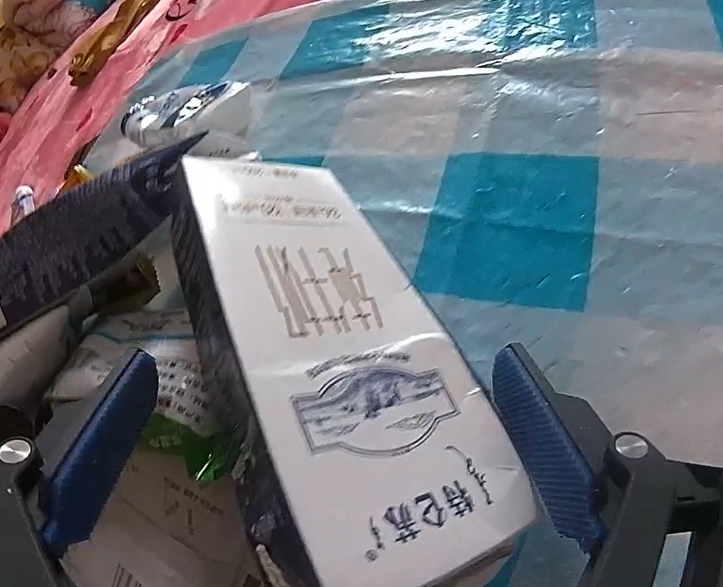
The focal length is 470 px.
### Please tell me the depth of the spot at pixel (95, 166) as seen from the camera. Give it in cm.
29.0 cm.

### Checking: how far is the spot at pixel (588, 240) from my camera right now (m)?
0.122 m or so.

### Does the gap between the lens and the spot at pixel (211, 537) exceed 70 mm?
yes

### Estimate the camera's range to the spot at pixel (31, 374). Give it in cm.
The depth is 13.5 cm.

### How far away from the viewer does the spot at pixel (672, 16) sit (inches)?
Its depth is about 5.2 in.

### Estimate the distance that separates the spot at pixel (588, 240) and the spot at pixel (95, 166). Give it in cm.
Looks like 31.6 cm.

